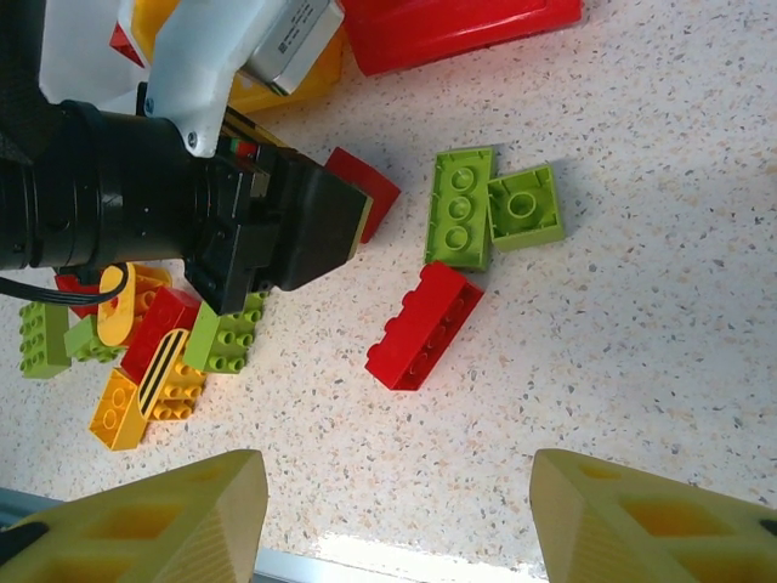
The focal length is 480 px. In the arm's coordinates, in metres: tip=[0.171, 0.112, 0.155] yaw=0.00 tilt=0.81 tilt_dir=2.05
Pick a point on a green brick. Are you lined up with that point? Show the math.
Green brick: at (457, 239)
Where the gripper would land, going straight down: (535, 435)
Gap right in the image ≈ -0.031 m
Gap up in the image ≈ 0.099 m
Image right, in the arm's axes = (cos(yaw), sin(yaw)) = (cos(0.00), sin(0.00)) = (1.000, 0.000)
Image up, in the arm's axes = (-sin(yaw), cos(yaw)) = (0.000, 1.000)
Move = gap right * image right + gap up * image up = -0.031 * (1.000, 0.000) + 0.099 * (0.000, 1.000) = (-0.031, 0.099) m
Goal = tip + move = (0.171, 0.112) + (-0.031, 0.099) = (0.140, 0.211) m
Length of the move = sqrt((-0.031)^2 + 0.099^2) = 0.104 m
Lined up (within 0.02 m)? 0.104 >= 0.02, so no
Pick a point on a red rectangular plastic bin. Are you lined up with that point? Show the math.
Red rectangular plastic bin: at (392, 33)
Where the gripper would land, going straight down: (535, 435)
Gap right in the image ≈ -0.050 m
Gap up in the image ≈ 0.209 m
Image right, in the arm's axes = (cos(yaw), sin(yaw)) = (cos(0.00), sin(0.00)) = (1.000, 0.000)
Image up, in the arm's axes = (-sin(yaw), cos(yaw)) = (0.000, 1.000)
Move = gap right * image right + gap up * image up = -0.050 * (1.000, 0.000) + 0.209 * (0.000, 1.000) = (-0.050, 0.209) m
Goal = tip + move = (0.171, 0.112) + (-0.050, 0.209) = (0.121, 0.321) m
Length of the move = sqrt((-0.050)^2 + 0.209^2) = 0.215 m
Lined up (within 0.02 m)? 0.215 >= 0.02, so no
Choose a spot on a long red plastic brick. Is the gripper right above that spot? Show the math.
Long red plastic brick: at (435, 310)
Where the gripper would land, going straight down: (535, 435)
Gap right in the image ≈ -0.036 m
Gap up in the image ≈ 0.058 m
Image right, in the arm's axes = (cos(yaw), sin(yaw)) = (cos(0.00), sin(0.00)) = (1.000, 0.000)
Image up, in the arm's axes = (-sin(yaw), cos(yaw)) = (0.000, 1.000)
Move = gap right * image right + gap up * image up = -0.036 * (1.000, 0.000) + 0.058 * (0.000, 1.000) = (-0.036, 0.058) m
Goal = tip + move = (0.171, 0.112) + (-0.036, 0.058) = (0.135, 0.170) m
Length of the move = sqrt((-0.036)^2 + 0.058^2) = 0.068 m
Lined up (within 0.02 m)? 0.068 >= 0.02, so no
